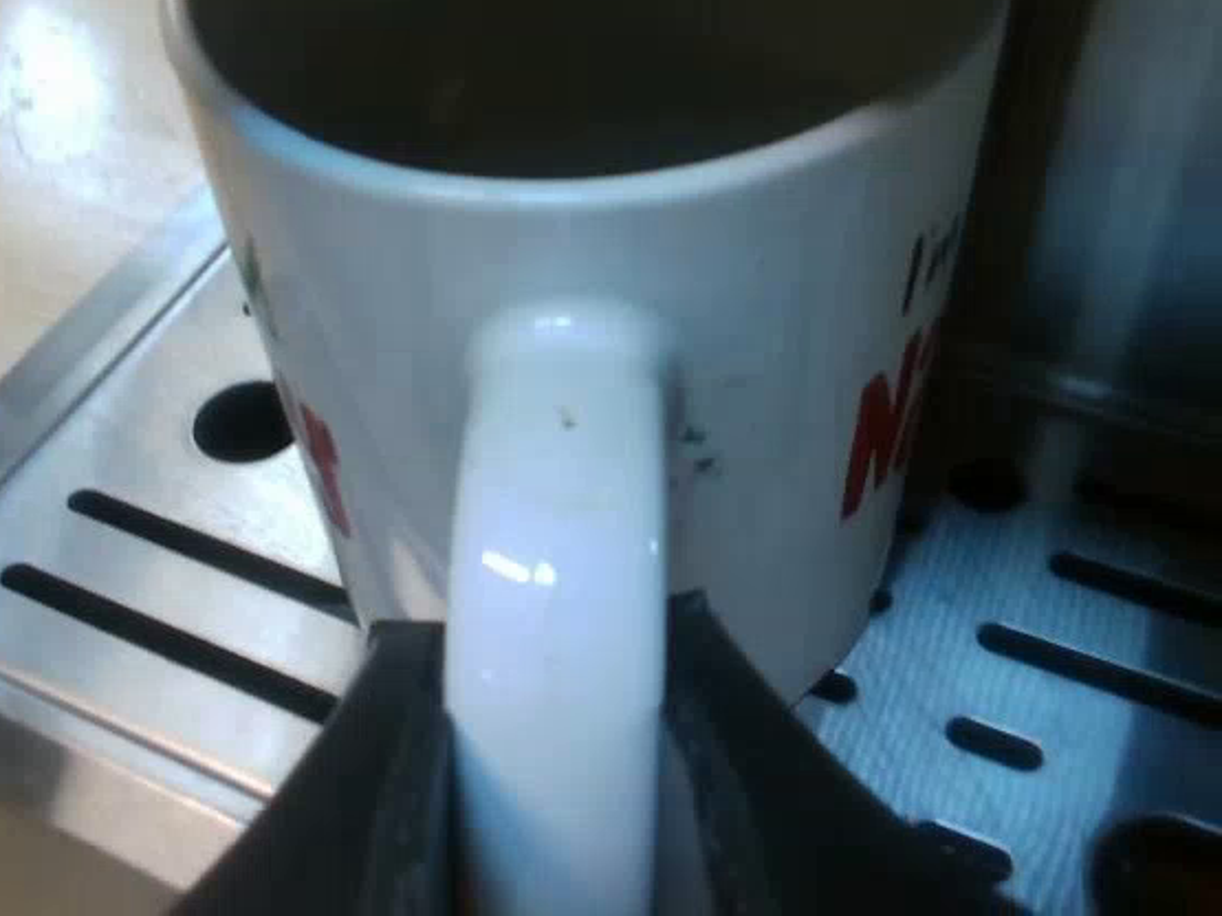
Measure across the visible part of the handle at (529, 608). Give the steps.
True span: about 1.5 cm
Edges: (450, 608), (663, 608)
Apparent span = 663 - 450 = 213 px
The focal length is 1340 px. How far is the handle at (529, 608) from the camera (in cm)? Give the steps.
Depth = focal length * true span / apparent span = 1340 * 1.5 / 213 = 9.4 cm
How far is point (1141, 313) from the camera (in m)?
0.193
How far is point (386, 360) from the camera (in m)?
0.129
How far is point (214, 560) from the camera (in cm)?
19.8
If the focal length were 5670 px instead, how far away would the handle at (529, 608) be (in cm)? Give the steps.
Depth = focal length * true span / apparent span = 5670 * 1.5 / 213 = 39.9 cm
